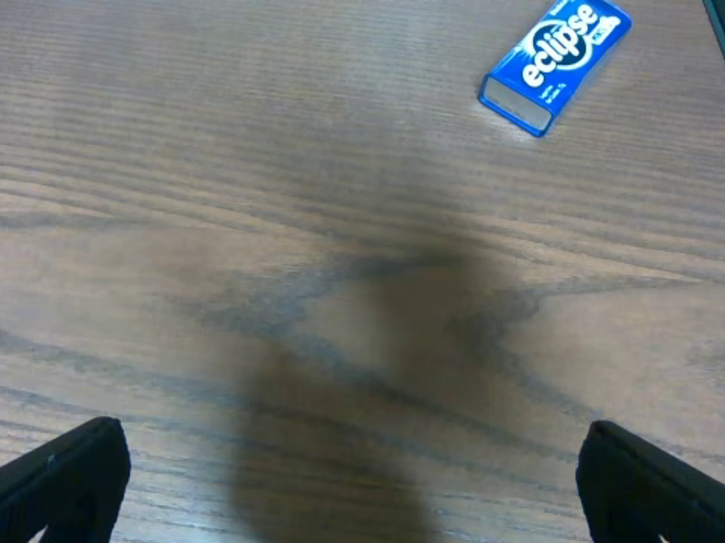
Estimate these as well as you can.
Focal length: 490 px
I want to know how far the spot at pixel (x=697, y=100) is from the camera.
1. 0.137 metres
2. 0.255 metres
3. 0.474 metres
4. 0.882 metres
2. 0.255 metres
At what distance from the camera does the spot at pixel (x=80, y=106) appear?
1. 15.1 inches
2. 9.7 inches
2. 9.7 inches
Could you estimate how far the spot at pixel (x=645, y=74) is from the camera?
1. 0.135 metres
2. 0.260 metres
2. 0.260 metres
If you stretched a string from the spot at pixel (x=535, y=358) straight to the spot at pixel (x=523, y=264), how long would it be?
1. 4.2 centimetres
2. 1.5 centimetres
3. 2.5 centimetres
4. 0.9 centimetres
1. 4.2 centimetres
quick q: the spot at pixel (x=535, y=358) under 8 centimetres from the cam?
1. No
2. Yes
1. No
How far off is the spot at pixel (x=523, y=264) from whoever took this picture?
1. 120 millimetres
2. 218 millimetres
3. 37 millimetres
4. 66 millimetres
2. 218 millimetres
